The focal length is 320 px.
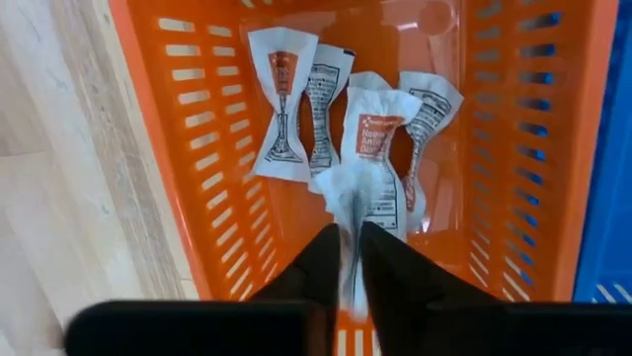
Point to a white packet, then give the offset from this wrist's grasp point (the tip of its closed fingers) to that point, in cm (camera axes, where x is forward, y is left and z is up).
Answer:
(367, 167), offset (1.2, -0.9, 2.3)

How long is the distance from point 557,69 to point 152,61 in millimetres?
102

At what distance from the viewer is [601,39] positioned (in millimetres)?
68

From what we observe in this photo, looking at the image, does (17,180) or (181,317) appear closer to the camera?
(181,317)

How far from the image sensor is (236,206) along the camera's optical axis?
122 mm

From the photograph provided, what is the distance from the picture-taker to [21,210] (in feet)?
0.56

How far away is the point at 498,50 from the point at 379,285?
0.269 feet

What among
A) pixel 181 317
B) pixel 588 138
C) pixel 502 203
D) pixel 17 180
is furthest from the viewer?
pixel 17 180

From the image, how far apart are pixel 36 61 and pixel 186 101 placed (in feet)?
0.34

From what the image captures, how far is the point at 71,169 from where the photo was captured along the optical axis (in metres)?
0.16

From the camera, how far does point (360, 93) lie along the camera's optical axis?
116 millimetres

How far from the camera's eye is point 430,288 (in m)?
0.06

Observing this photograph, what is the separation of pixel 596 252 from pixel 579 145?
0.03 m

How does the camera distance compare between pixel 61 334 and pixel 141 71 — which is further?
pixel 61 334

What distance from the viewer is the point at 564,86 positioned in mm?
76

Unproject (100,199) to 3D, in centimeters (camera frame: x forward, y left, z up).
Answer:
(16.4, 11.2, -1.0)

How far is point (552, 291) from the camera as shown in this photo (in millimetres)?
90

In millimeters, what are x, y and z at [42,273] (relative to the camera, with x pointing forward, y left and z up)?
(186, 161, -55)
